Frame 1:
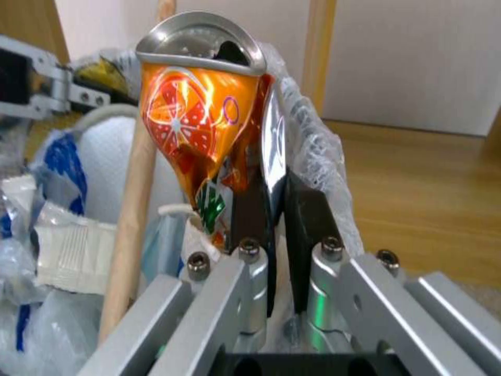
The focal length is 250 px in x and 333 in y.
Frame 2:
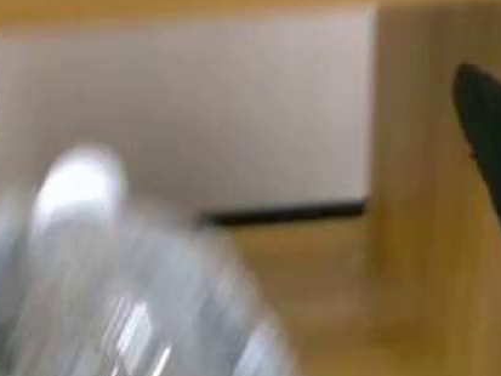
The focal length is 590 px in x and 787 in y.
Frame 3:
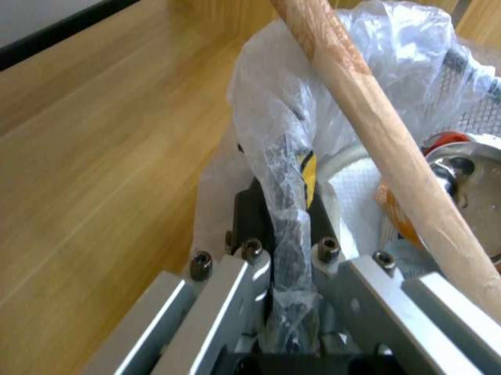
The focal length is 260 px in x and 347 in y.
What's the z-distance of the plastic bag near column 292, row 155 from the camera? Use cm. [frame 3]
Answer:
11.3cm.
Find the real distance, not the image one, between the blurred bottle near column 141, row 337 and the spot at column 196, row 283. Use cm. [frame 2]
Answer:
2.8cm.
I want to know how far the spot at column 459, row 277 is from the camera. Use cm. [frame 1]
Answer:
53.2cm.
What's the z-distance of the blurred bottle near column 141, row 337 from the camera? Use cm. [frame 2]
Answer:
22.5cm.
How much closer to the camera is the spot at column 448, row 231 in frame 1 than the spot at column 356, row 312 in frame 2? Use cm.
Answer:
17.5cm.
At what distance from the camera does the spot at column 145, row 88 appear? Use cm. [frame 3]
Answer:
41.1cm.
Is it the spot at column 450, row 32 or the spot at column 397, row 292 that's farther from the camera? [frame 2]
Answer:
The spot at column 397, row 292.
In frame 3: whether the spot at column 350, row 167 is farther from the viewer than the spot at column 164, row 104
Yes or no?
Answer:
No.
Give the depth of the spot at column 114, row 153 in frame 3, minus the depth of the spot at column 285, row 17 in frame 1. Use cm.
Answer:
-49.3cm.
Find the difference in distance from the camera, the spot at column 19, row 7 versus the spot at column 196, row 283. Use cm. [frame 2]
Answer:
8.8cm.
